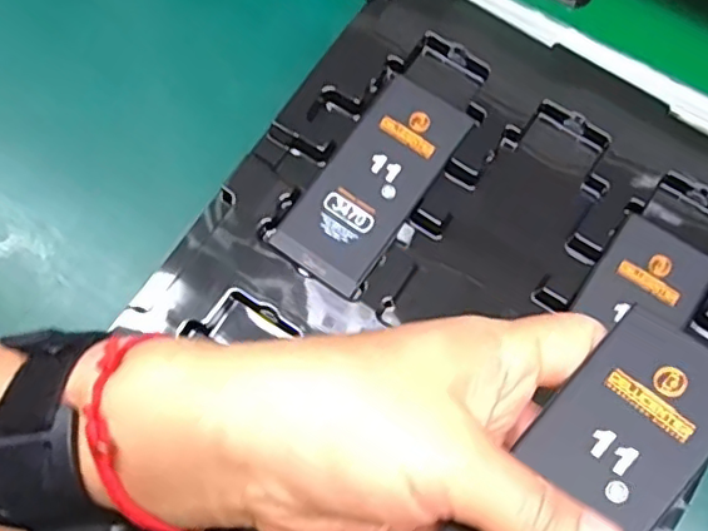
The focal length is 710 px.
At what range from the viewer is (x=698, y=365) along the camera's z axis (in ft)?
0.682

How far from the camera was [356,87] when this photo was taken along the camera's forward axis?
1.071ft

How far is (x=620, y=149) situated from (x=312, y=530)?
0.714 feet

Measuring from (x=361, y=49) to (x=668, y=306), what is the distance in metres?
0.175

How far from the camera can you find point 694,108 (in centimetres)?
39.1

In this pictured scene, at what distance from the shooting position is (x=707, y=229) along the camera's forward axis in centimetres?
30.6

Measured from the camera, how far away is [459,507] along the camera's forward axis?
0.558 feet

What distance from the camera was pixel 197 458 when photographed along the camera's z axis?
0.595ft

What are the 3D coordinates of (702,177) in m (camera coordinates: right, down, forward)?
(0.152, -0.037, 0.313)

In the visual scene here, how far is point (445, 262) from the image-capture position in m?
0.306

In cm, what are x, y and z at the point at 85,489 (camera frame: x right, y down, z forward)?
(-7.6, 6.4, 19.8)

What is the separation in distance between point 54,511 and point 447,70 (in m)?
0.242

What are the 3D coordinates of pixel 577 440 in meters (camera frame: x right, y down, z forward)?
(0.065, 0.052, 0.204)

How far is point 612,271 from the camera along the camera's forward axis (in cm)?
30.2

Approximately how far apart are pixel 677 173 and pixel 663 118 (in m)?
0.027

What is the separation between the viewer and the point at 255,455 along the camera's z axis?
0.177 m

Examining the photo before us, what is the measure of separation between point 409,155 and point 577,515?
0.180 metres
